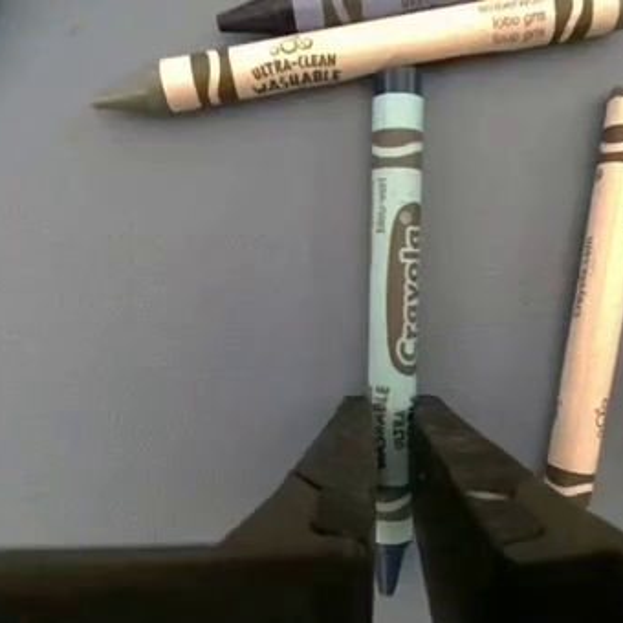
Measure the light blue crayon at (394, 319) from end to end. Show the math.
True span ≈ 9.0 cm
Edges: (390, 594), (398, 68)
Span in the image = √((398 - 390)² + (594 - 68)²) = 526 px
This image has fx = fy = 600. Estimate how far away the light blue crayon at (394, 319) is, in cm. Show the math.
Distance = focal length · true span / span in the image = 600 · 9.0 / 526 = 10.3 cm
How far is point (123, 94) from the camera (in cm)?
9.8
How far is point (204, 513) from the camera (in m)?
0.106
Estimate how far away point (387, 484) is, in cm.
10.3
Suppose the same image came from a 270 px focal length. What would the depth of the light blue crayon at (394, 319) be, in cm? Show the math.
Distance = focal length · true span / span in the image = 270 · 9.0 / 526 = 4.6 cm
